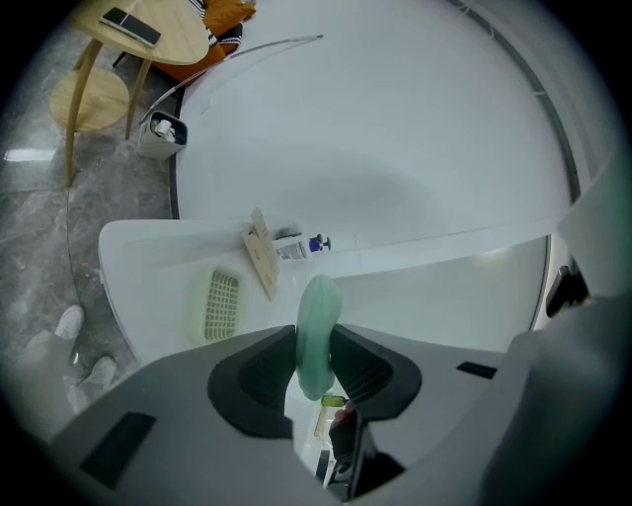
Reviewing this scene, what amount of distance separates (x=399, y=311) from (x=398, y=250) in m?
0.400

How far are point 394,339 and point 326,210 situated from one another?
47.6 cm

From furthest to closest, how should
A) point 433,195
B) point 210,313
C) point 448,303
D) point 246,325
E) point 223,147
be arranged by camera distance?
1. point 448,303
2. point 223,147
3. point 433,195
4. point 246,325
5. point 210,313

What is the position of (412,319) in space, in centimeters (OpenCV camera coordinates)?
(50.8, 34.2, 67.3)

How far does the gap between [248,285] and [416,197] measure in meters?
0.570

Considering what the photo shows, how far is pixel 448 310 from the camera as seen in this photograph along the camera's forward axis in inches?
24.56

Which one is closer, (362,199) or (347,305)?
(362,199)

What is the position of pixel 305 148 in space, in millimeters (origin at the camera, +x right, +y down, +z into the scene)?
(-38, -390, 479)

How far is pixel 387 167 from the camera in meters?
0.439

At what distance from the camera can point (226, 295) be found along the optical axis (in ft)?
0.729

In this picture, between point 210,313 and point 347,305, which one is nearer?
point 210,313

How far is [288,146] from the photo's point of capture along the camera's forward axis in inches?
19.24

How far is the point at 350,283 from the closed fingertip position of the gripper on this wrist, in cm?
63.8

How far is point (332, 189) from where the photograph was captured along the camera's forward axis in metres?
0.486

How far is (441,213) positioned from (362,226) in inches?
11.64

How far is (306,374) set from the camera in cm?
9.0

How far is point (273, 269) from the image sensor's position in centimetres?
36.2

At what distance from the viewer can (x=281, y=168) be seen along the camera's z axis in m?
0.508

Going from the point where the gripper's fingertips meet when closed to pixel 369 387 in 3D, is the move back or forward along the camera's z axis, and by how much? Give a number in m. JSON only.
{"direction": "back", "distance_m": 0.050}

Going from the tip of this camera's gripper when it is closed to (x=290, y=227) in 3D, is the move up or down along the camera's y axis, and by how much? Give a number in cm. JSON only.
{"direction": "up", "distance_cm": 14.6}

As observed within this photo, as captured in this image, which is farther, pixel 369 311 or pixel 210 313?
pixel 369 311

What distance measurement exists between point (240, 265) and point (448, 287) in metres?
0.910

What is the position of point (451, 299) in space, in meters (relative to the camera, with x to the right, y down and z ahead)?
(0.720, 0.239, 0.614)

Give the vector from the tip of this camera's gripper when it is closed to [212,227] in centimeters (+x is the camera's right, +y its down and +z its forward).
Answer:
(-17.0, -9.6, 9.6)

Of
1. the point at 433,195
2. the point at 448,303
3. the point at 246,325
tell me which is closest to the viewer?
the point at 246,325

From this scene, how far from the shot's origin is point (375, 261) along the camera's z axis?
1.620ft

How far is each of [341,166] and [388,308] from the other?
0.684m
